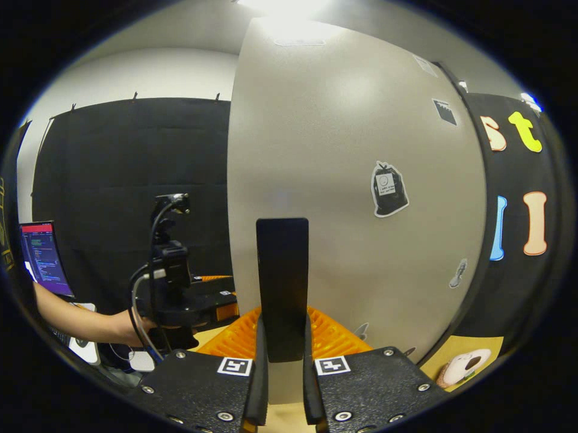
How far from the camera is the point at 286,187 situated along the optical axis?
0.15 meters

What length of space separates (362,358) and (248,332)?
7.1cm

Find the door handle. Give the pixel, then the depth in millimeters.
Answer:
[282, 282], 110 millimeters

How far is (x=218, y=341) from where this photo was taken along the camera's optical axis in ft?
0.27

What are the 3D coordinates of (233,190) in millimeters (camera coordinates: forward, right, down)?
(147, -43, -23)

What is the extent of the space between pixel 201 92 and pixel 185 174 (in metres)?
0.65

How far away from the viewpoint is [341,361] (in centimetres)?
6.0

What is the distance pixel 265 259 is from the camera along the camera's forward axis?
10.8 centimetres

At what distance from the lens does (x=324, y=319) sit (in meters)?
0.11

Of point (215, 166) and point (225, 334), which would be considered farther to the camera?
point (215, 166)

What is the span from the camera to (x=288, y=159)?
0.15 m

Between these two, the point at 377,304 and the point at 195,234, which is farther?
the point at 195,234

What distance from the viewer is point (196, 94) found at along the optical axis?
84.3 centimetres

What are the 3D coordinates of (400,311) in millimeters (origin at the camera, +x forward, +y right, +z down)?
(123, 93, 89)

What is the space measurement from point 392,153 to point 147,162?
937 mm

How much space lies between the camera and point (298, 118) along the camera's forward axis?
14.4 centimetres

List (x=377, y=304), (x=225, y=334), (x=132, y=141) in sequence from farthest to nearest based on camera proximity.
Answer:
(x=132, y=141) > (x=377, y=304) > (x=225, y=334)

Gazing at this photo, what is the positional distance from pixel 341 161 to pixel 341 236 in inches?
2.51
